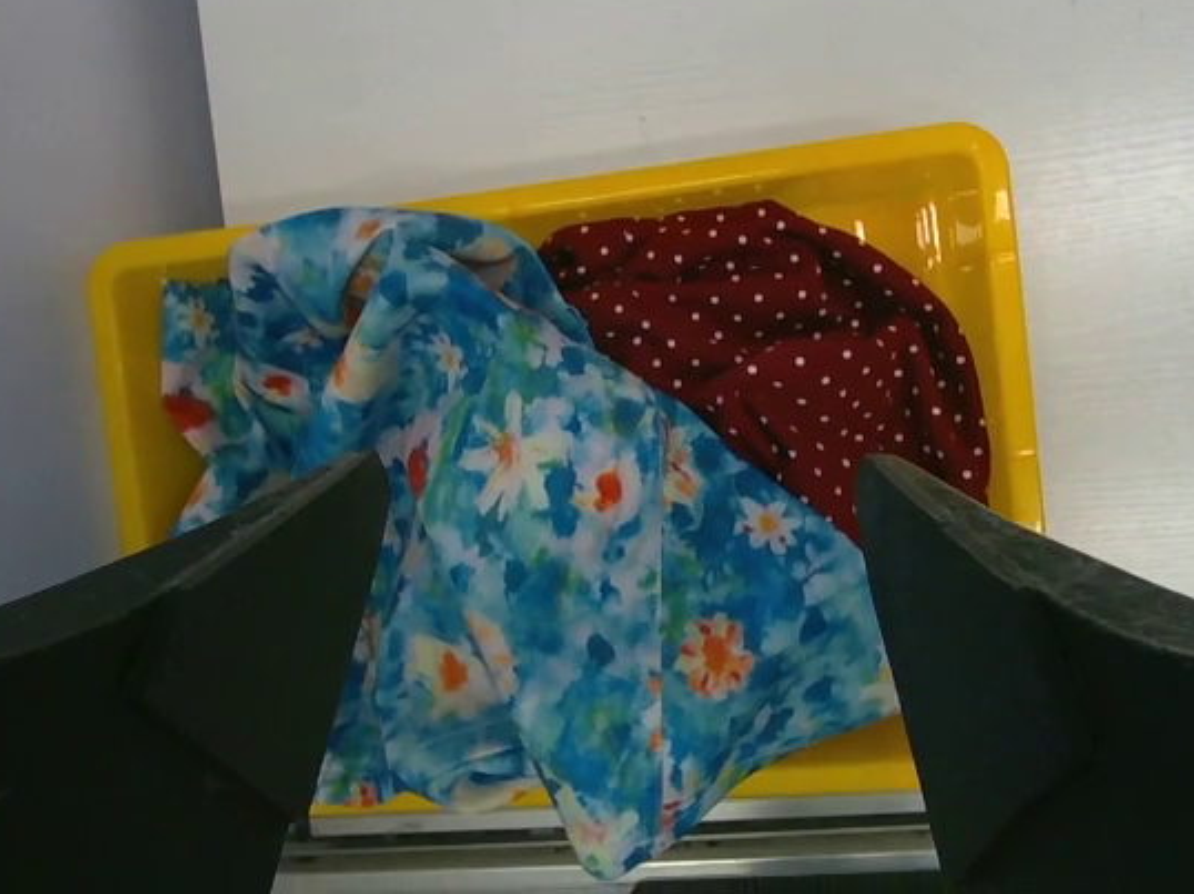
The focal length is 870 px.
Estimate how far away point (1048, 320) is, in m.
0.37
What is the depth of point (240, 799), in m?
0.10
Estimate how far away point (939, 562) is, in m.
0.11
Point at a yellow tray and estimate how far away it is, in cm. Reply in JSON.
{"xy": [959, 207], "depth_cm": 33.3}
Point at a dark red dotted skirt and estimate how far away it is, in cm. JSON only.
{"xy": [791, 329], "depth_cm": 34.7}
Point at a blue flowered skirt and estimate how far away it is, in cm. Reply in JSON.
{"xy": [547, 586], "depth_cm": 28.8}
